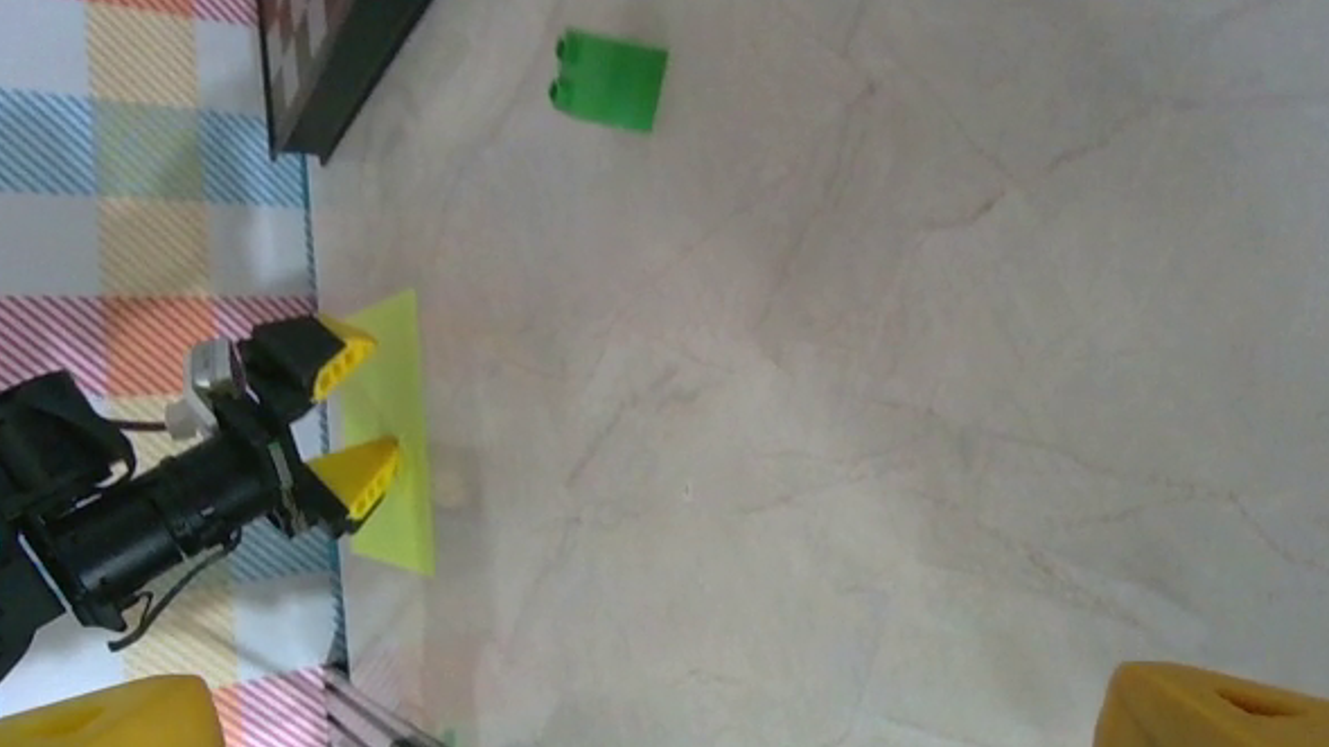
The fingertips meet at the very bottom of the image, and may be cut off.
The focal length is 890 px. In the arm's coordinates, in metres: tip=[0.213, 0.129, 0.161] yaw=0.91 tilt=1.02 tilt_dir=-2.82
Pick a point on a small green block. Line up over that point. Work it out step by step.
Small green block: at (610, 77)
Where the gripper would land: (1246, 561)
Error right in the picture ~ -0.200 m
Error up in the picture ~ 0.160 m
Picture right, in the arm's axes = (cos(yaw), sin(yaw)) = (cos(0.91), sin(0.91)) = (0.614, 0.790)
Picture up, in the arm's axes = (-sin(yaw), cos(yaw)) = (-0.790, 0.614)
Move = error right * picture right + error up * picture up = -0.200 * (0.614, 0.790) + 0.160 * (-0.790, 0.614) = (-0.249, -0.060) m
Goal = tip + move = (0.213, 0.129) + (-0.249, -0.060) = (-0.036, 0.069) m
Distance to move = sqrt((-0.249)**2 + (-0.060)**2) = 0.256 m
Lined up to begin with (within 0.02 m)? 0.256 >= 0.02, so no
